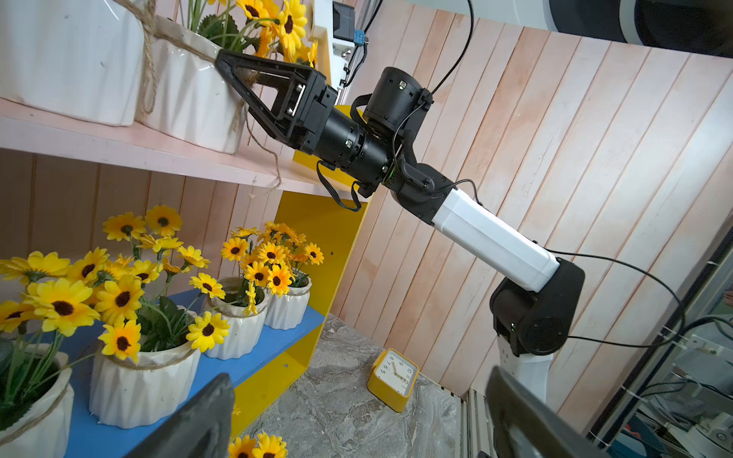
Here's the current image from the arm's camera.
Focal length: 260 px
Sharing only one half of the picture, right or left, which half would mostly leave out the sunflower pot @ (70, 43)?
Right.
To centre the sunflower pot @ (70, 43) by trimming the frame, which side should I trim, left or right?
Right.
